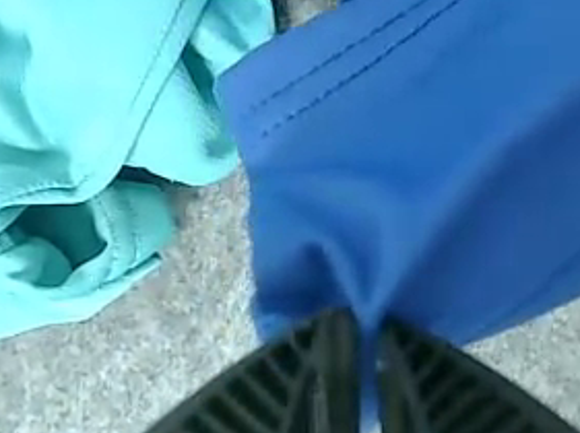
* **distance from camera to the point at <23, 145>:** 0.230 m
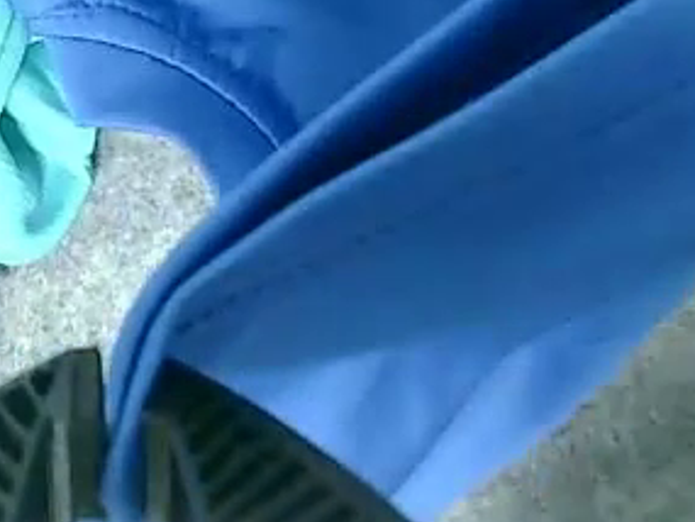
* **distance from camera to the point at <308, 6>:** 0.205 m
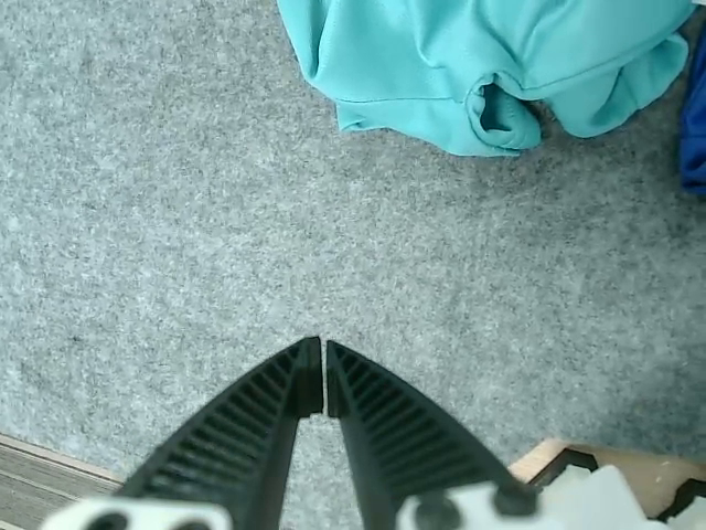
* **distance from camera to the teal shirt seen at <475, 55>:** 0.187 m
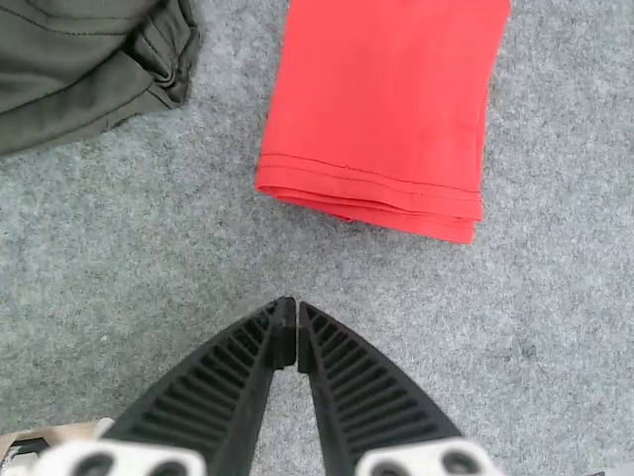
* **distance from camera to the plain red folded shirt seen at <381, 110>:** 0.265 m
